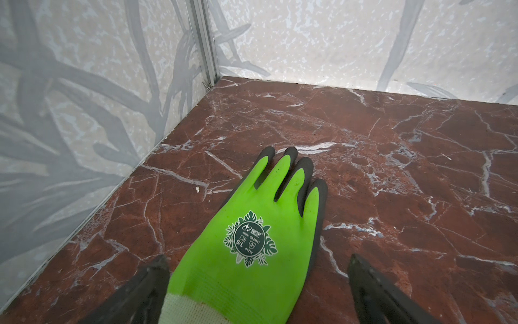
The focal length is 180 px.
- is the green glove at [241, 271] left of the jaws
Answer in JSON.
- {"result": true}
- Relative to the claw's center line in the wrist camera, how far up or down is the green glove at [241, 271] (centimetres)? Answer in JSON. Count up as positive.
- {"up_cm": -5.4}
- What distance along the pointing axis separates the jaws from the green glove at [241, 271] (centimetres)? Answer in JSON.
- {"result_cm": 3.4}
